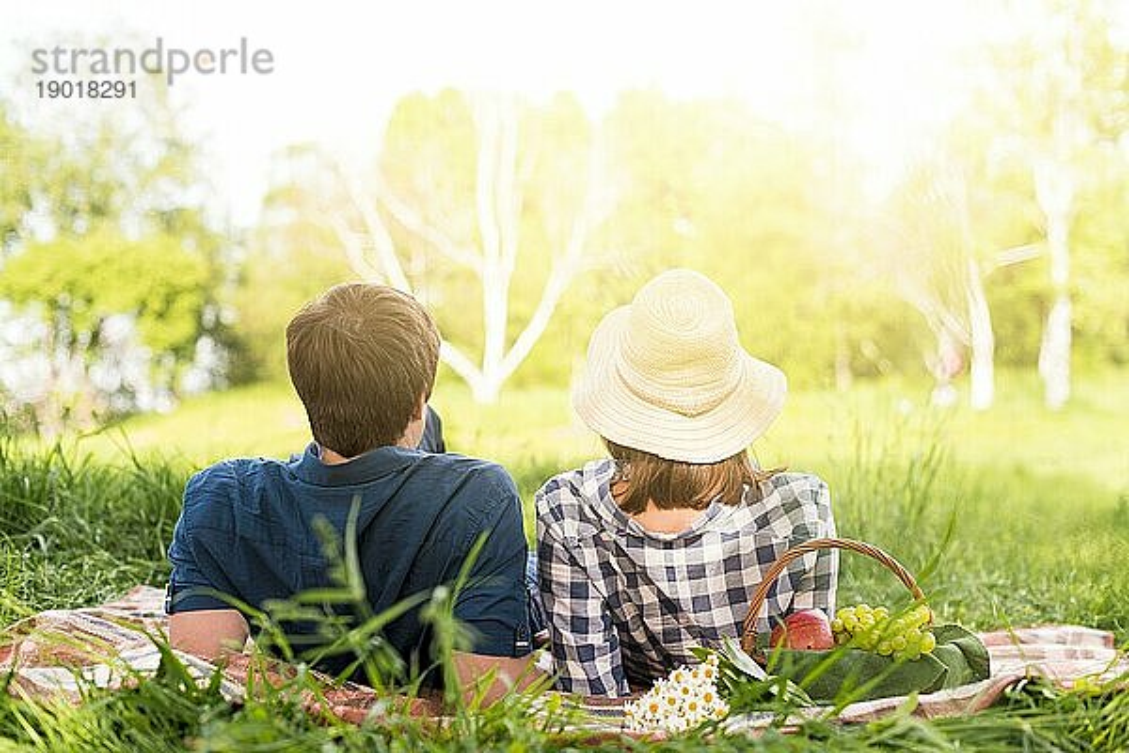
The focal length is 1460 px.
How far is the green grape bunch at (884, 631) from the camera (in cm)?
213.9
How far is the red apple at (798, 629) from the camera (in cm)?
223.0
